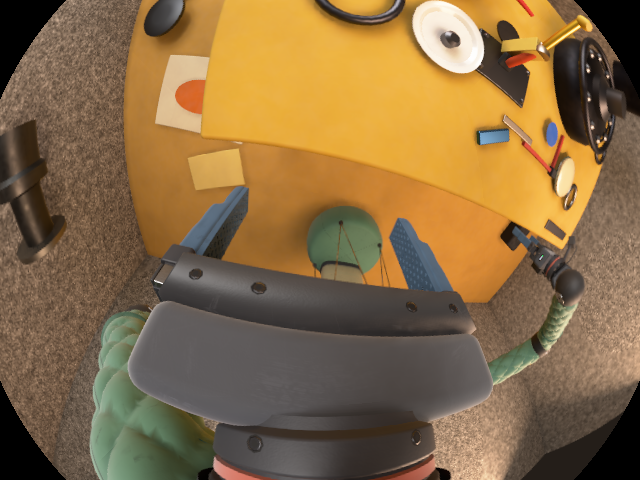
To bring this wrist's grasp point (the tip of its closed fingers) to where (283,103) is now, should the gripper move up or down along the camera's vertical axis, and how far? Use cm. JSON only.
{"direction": "up", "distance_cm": 27.7}

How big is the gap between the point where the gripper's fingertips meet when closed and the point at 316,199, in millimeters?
1263

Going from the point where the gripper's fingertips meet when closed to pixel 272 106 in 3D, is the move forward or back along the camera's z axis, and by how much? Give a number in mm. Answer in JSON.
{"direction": "forward", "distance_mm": 237}

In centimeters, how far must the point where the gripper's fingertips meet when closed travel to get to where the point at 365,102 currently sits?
37.7

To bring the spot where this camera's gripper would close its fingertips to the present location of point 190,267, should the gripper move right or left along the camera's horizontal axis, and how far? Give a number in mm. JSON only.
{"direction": "left", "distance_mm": 44}

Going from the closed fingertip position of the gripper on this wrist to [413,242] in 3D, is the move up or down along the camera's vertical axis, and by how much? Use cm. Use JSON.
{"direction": "down", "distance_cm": 2.1}

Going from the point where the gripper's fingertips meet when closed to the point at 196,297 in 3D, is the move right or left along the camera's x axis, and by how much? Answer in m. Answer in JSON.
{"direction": "left", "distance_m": 0.037}

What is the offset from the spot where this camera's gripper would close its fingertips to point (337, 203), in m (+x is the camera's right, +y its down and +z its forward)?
(0.116, -0.227, 1.255)

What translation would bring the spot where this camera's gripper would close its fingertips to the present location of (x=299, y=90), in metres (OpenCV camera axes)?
(-0.047, -0.299, 0.218)

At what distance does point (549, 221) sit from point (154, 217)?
263.1cm

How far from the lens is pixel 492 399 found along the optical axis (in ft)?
3.562

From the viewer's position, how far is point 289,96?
377mm

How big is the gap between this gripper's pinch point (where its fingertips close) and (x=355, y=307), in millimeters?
99

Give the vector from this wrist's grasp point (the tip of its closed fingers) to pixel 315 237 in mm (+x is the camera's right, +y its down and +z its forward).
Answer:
(-31, 4, 1171)

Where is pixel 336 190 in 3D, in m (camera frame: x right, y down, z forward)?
(0.108, -0.323, 1.347)

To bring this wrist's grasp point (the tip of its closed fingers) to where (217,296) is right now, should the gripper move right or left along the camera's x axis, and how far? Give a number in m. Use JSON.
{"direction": "left", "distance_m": 0.032}

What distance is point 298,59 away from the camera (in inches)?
12.86

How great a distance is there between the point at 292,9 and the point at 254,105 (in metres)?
0.249

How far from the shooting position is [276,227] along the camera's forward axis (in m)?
1.516

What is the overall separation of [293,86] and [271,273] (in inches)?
17.83
